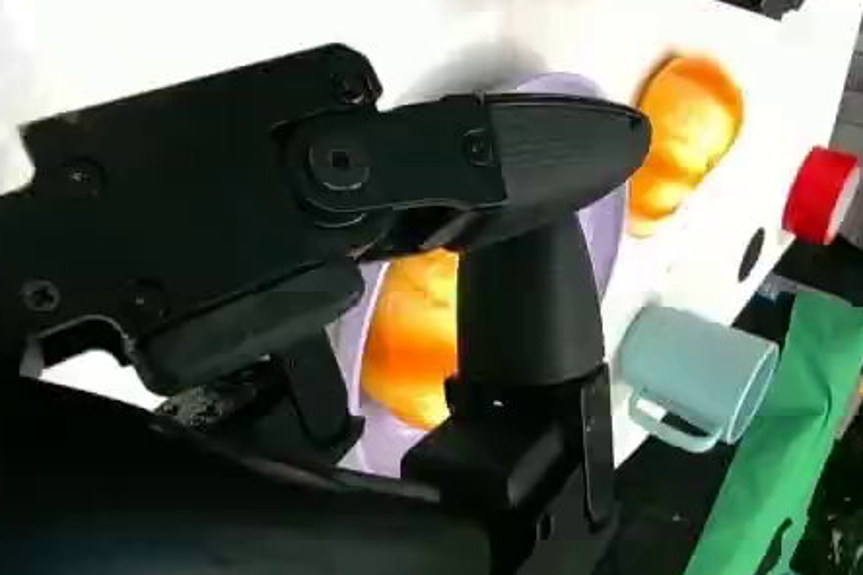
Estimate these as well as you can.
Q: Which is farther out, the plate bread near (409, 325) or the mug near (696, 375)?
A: The mug lies farther out.
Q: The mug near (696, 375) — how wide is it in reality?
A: It measures about 10.9 centimeters.
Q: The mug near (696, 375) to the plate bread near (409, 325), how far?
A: Roughly 29.9 centimeters.
